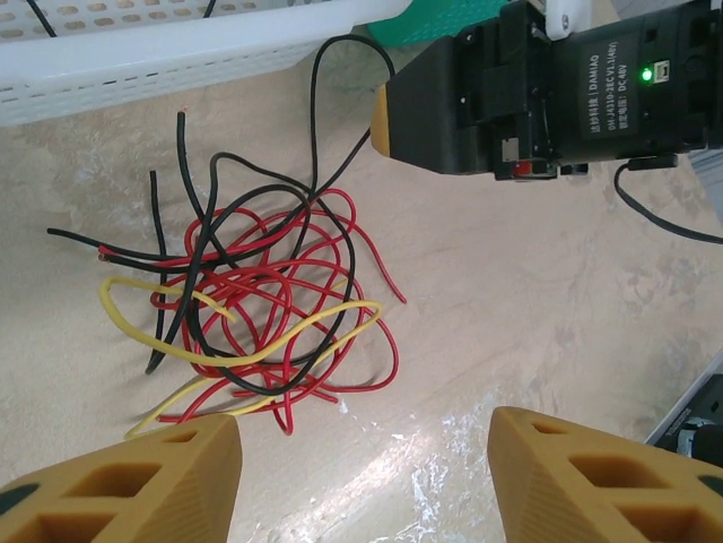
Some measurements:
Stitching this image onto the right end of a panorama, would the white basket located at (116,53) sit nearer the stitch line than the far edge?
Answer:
yes
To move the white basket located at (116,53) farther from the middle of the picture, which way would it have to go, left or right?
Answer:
left
